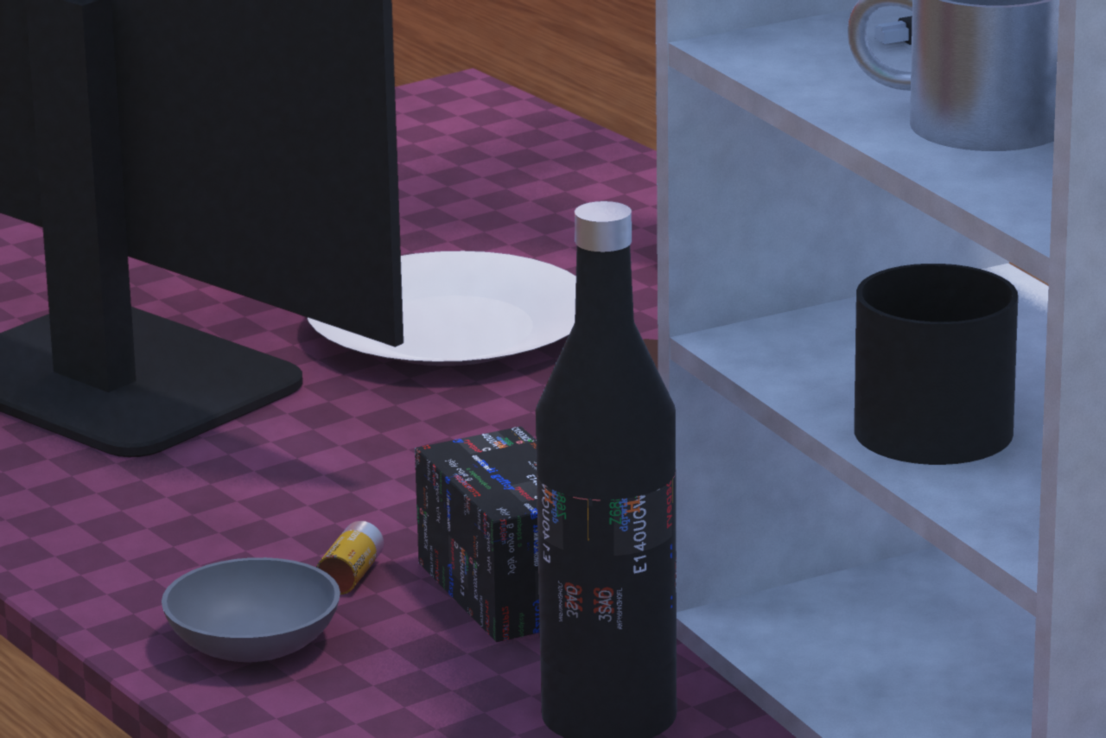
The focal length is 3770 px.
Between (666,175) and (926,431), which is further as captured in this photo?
(666,175)

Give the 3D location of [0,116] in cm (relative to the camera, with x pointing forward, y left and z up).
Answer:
(254.8, 37.3, 17.1)

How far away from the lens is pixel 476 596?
7.267ft

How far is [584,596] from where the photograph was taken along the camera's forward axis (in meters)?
2.051

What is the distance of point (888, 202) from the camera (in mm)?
2171

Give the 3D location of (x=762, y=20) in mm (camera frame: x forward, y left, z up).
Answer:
(2087, -116, 193)

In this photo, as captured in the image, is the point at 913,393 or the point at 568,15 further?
the point at 568,15

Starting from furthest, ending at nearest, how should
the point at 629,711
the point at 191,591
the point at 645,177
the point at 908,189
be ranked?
the point at 645,177 → the point at 191,591 → the point at 629,711 → the point at 908,189

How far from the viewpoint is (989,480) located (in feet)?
6.397

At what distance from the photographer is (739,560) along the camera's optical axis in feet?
7.254

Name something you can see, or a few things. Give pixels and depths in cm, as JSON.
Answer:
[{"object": "box", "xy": [482, 527], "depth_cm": 218.5}, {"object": "battery", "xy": [352, 555], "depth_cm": 225.7}]

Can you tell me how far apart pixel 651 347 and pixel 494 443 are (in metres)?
0.332

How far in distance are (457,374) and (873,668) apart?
0.521 meters

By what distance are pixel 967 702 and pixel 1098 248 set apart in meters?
0.418

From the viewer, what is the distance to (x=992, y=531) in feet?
6.219

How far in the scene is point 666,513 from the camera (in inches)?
80.64

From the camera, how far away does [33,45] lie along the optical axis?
2458 millimetres

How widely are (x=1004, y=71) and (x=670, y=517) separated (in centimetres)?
33.0
